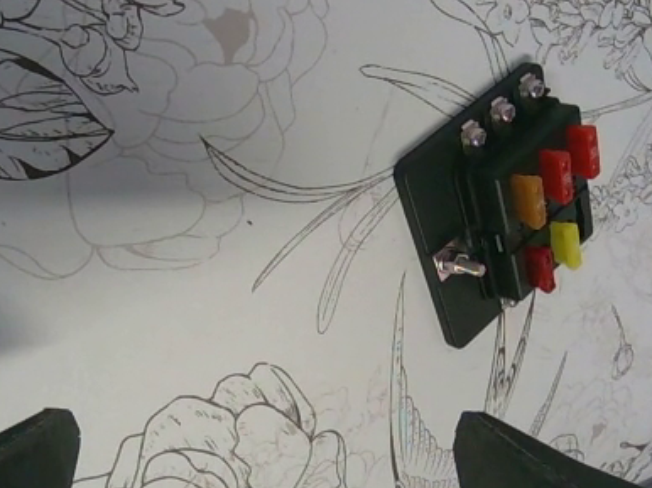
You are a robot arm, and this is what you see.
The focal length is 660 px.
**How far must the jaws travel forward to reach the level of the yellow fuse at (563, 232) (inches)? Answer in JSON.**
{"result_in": 3.9}

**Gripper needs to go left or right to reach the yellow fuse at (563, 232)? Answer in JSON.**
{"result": "right"}

